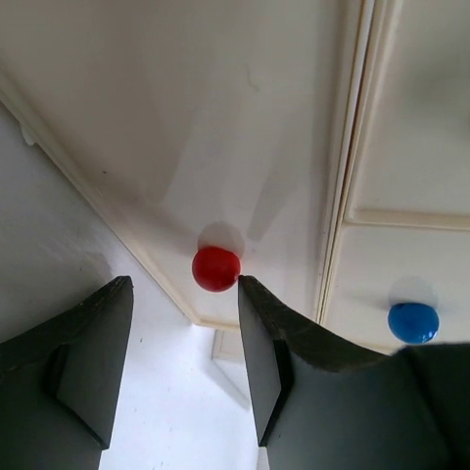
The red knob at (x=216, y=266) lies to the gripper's right.
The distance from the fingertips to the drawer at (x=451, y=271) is 0.091 m.
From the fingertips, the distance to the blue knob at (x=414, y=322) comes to 0.096 m.
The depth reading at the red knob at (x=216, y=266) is 0.144 m.
